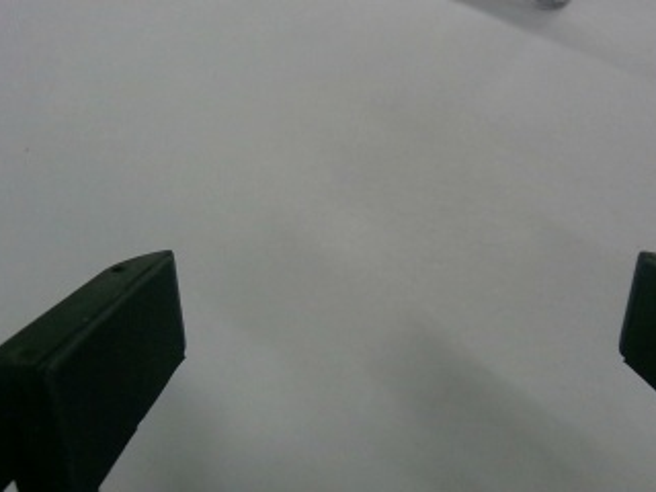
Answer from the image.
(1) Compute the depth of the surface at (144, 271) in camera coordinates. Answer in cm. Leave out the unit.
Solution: 8.3
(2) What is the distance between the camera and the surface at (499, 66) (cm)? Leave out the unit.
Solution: 19.9
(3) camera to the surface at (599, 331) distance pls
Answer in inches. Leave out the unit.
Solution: 5.7
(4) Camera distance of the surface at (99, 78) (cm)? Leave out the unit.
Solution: 22.8
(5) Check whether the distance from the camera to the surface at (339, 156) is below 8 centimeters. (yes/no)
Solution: no
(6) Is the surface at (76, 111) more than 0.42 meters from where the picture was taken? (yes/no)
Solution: no
